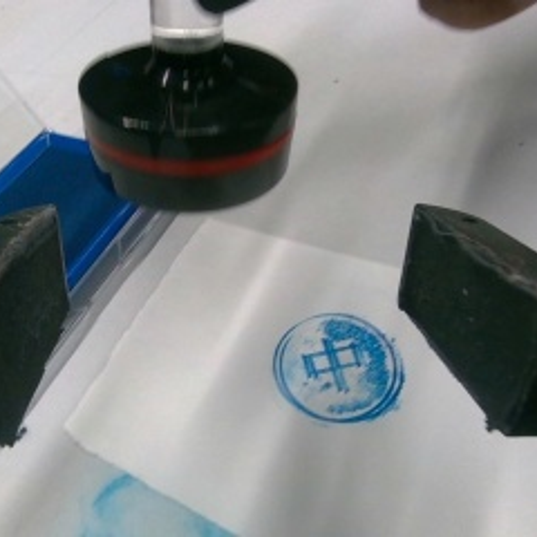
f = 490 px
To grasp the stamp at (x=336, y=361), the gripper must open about 41 millimetres.
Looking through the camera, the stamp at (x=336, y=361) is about 161 millimetres away.
